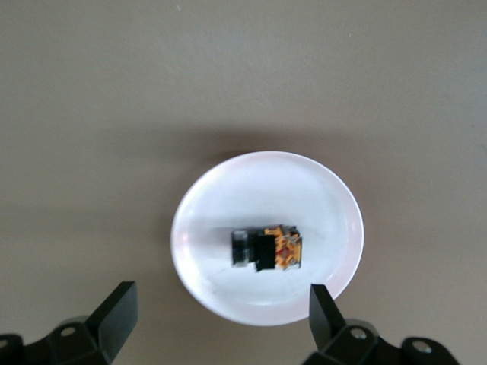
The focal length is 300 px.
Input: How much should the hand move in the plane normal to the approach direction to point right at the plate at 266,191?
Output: right by 3.3 cm, then up by 3.8 cm
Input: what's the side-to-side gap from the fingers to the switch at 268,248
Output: right by 3.3 cm
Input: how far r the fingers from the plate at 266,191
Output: approximately 13.9 cm
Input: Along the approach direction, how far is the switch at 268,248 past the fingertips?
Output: approximately 10.9 cm
